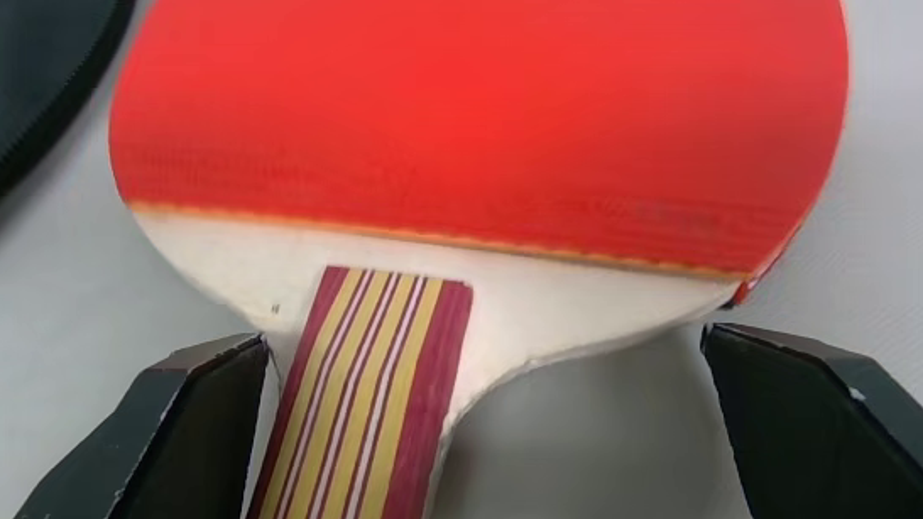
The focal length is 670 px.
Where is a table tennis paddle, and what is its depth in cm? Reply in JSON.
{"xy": [467, 154], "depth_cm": 11.0}
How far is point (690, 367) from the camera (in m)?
0.110
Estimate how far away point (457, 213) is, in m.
0.105
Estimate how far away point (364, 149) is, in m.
0.114
